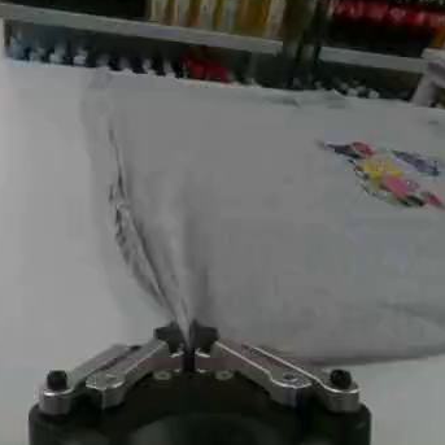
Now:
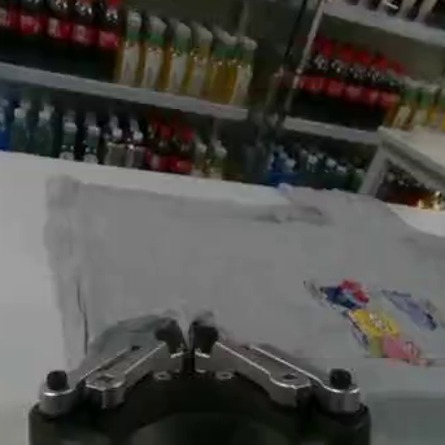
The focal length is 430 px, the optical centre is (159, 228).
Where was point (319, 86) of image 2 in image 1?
[359, 10]
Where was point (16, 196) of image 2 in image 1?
[45, 93]
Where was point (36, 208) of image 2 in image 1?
[63, 101]
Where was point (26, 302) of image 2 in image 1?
[52, 162]
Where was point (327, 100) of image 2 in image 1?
[368, 24]
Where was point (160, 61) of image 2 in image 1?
out of view
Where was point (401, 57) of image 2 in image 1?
out of view
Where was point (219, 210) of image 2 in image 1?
[240, 107]
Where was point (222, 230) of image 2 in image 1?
[241, 120]
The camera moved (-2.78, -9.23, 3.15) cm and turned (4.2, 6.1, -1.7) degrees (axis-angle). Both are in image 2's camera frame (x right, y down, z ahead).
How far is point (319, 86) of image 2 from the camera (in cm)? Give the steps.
Match in image 1: (359, 10)
Lens distortion: small
With the camera's turn undone = (359, 10) rotated by (-4.2, -6.1, 1.7) degrees = (306, 61)
Disparity in y = 61 - 86 = -25 px
Pixels from centre = 61 - 228 = -167 px
Depth = (focal length · move down - pixels from centre · move ahead) / disparity = (430 · (-9.23) - (-167) · 3.15) / (-25) = (-3968.9 - (-526.05)) / (-25) = -3442.85 / (-25) = 137.7 cm
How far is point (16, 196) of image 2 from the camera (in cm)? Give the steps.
Match in image 1: (45, 93)
Lens distortion: small
With the camera's turn undone = (45, 93) rotated by (-4.2, -6.1, 1.7) degrees = (1, 119)
Disparity in y = 119 - 196 = -77 px
Pixels from centre = 119 - 228 = -109 px
Depth = (focal length · move down - pixels from centre · move ahead) / disparity = (430 · (-9.23) - (-109) · 3.15) / (-77) = (-3968.9 - (-343.35)) / (-77) = -3625.55 / (-77) = 47.1 cm
